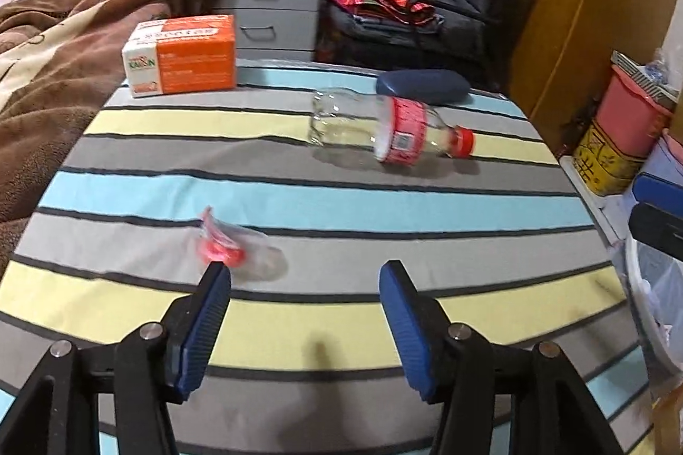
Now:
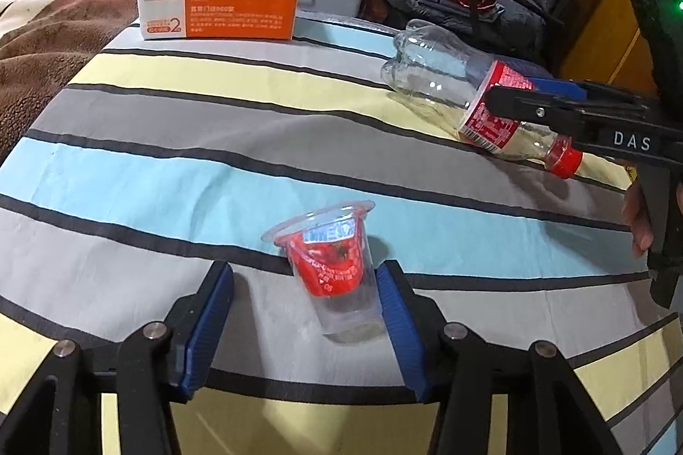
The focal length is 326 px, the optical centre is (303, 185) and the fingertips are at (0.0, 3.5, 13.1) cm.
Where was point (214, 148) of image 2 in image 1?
[184, 168]
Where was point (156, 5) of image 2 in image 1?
[139, 73]
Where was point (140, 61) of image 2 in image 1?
[132, 114]
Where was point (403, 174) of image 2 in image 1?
[305, 170]
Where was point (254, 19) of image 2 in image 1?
[207, 76]
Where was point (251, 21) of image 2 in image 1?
[205, 78]
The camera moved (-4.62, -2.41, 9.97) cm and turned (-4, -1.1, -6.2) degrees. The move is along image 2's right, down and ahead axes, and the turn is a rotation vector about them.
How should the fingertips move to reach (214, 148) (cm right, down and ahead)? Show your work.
Same point in image 1: (184, 168)
Lens distortion: too large to triangulate
Depth ≈ 16.6 cm
Right of the camera ≈ -4.7 cm
Down from the camera ≈ -1.9 cm
From the fingertips = (right, down, depth) − fingertips = (-4.7, -1.9, 16.6) − (0.0, 3.5, 13.1) = (-4.7, -5.4, 3.5) cm
Between the fingers? no
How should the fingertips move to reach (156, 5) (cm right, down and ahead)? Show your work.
Same point in image 1: (139, 73)
Lens distortion: too large to triangulate
Depth ≈ 20.5 cm
Right of the camera ≈ -11.3 cm
Down from the camera ≈ -13.9 cm
From the fingertips = (right, down, depth) − fingertips = (-11.3, -13.9, 20.5) − (0.0, 3.5, 13.1) = (-11.3, -17.4, 7.4) cm
Between the fingers? no
